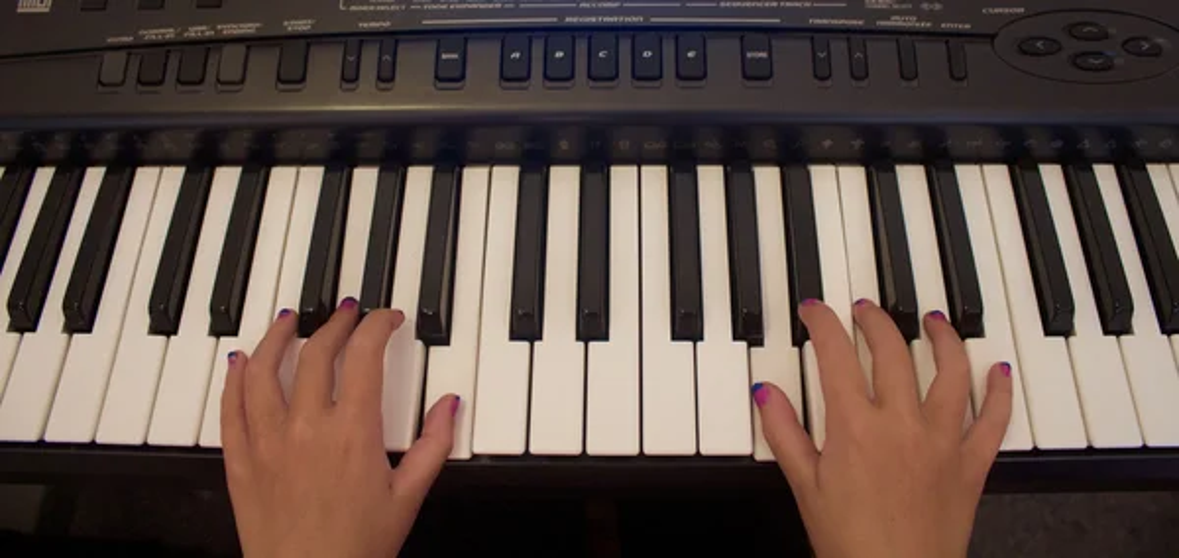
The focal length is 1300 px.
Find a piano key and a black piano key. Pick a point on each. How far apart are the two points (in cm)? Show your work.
Piano key: pixel (773, 303), depth ≈ 57.3 cm
Black piano key: pixel (743, 256), depth ≈ 57.8 cm
Gap in the image plane ≈ 2.4 cm
Depth gap = 57.8 − 57.3 = 0.5 cm
Straight-line distance = √(gap in the image plane² + depth gap²) = √(2.4² + 0.5²) = 2.5 cm
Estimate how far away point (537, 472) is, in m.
0.55
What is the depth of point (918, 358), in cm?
56.3
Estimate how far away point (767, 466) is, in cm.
55.0
